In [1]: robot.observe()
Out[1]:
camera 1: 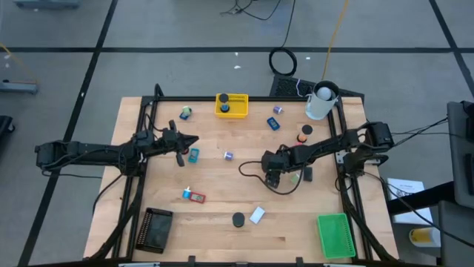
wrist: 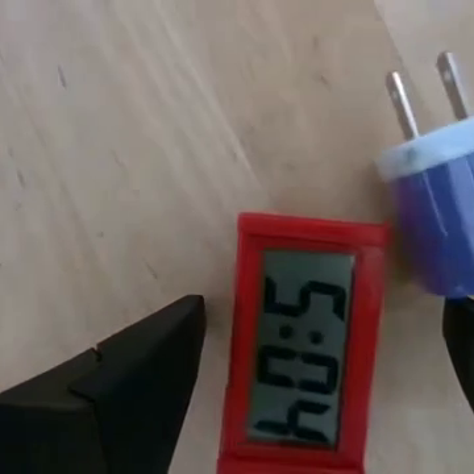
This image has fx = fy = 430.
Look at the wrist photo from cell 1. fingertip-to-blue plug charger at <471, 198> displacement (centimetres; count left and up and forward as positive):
[-2.8, 3.3, -1.2]
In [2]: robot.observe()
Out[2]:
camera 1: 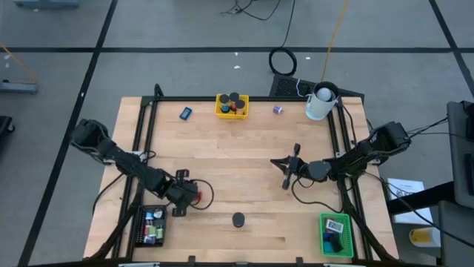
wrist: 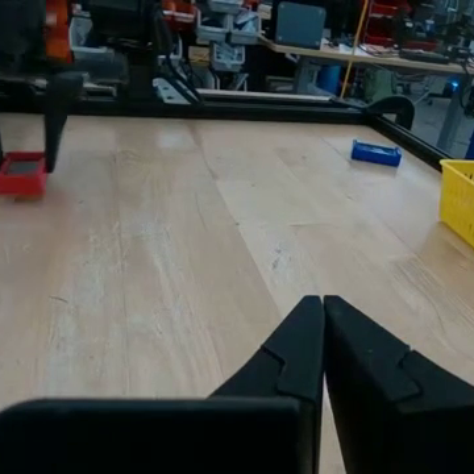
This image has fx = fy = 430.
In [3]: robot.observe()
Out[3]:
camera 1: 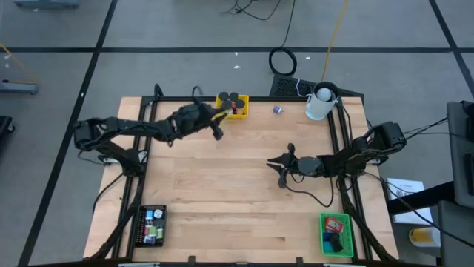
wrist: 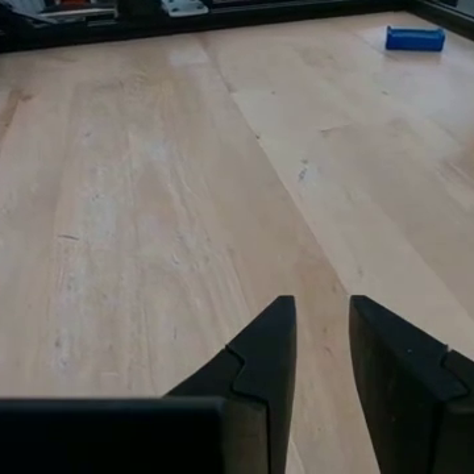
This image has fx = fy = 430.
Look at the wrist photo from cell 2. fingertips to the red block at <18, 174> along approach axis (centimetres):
24.7
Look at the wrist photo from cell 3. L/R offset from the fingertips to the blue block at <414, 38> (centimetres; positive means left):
-13.2
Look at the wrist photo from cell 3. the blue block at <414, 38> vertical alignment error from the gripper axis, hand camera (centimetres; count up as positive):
9.5
